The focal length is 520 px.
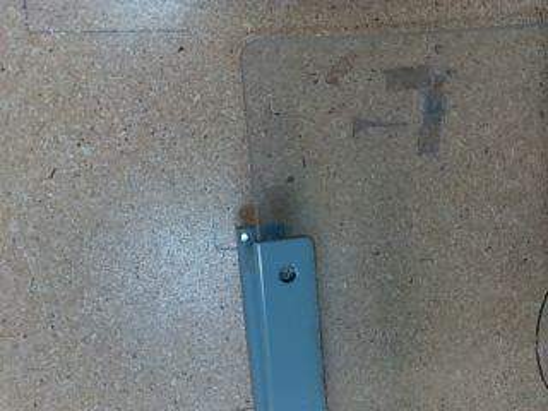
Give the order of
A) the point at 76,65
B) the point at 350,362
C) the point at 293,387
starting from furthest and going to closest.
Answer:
1. the point at 350,362
2. the point at 76,65
3. the point at 293,387

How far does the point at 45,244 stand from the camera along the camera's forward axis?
0.828 ft

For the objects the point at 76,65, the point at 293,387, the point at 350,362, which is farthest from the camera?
the point at 350,362

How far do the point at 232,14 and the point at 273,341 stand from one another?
15.2cm

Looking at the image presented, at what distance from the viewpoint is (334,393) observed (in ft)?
0.91

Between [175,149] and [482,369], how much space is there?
19.9cm

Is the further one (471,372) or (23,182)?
(471,372)

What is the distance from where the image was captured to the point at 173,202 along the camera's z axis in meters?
0.26

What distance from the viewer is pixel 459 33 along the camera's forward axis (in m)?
0.26

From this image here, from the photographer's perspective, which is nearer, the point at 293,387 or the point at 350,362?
the point at 293,387

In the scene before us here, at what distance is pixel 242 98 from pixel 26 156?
0.10 meters

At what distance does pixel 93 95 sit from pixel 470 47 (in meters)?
0.19

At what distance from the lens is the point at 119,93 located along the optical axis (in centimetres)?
24.9

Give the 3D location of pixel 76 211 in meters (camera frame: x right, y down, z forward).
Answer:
(-0.099, 0.004, 0.252)

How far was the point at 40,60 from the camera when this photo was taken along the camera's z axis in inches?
9.57

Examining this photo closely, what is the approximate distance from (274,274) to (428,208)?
0.358 feet

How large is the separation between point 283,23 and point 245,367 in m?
0.17

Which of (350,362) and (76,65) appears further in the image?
(350,362)

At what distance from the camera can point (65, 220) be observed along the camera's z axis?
0.25 m

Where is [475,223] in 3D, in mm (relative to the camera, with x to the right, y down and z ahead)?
(101, 11, 275)

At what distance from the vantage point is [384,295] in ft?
0.90

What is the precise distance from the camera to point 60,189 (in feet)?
0.82

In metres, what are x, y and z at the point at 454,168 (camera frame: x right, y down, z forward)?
(0.089, -0.018, 0.270)
